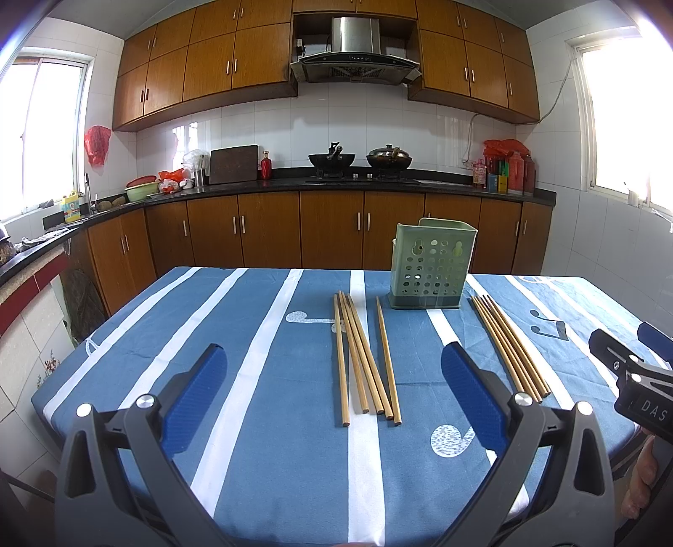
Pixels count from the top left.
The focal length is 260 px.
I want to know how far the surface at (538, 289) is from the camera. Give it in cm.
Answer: 48.9 centimetres
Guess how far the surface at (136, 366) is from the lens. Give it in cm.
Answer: 26.2 centimetres
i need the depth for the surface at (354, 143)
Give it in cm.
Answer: 185.2 centimetres
